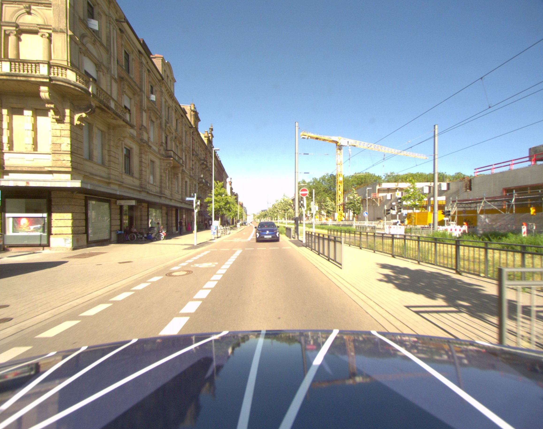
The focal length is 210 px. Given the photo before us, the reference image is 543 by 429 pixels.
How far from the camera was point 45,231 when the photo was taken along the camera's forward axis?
1067 cm

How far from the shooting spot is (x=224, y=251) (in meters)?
12.1

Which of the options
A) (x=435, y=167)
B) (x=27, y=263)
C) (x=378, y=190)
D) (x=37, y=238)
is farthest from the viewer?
(x=378, y=190)

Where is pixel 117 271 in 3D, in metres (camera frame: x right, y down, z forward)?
(-5.56, 2.05, 7.41)

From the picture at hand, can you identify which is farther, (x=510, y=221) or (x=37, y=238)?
(x=510, y=221)

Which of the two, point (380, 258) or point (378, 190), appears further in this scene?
point (378, 190)

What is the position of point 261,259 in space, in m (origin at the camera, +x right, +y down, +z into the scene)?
(-0.49, 2.02, 9.43)

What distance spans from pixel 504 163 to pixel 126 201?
40591 millimetres

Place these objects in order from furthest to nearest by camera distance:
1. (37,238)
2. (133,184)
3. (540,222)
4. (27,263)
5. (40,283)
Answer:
(540,222) > (133,184) > (37,238) > (27,263) > (40,283)

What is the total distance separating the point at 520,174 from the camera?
2547cm

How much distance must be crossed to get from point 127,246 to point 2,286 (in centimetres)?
839

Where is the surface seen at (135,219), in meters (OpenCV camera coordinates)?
(-11.63, 0.42, 17.82)

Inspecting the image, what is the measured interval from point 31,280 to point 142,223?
12643 mm

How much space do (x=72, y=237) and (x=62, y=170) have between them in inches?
136

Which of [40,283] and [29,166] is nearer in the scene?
[40,283]

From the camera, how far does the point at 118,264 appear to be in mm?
8676

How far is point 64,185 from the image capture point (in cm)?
919

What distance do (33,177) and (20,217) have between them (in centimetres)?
216

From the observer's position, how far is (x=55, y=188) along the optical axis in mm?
9106

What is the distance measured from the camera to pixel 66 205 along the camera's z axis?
1071 centimetres

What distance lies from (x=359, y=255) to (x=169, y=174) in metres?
22.9

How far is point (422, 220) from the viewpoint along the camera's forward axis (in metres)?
33.4

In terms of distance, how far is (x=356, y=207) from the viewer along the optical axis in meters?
33.2
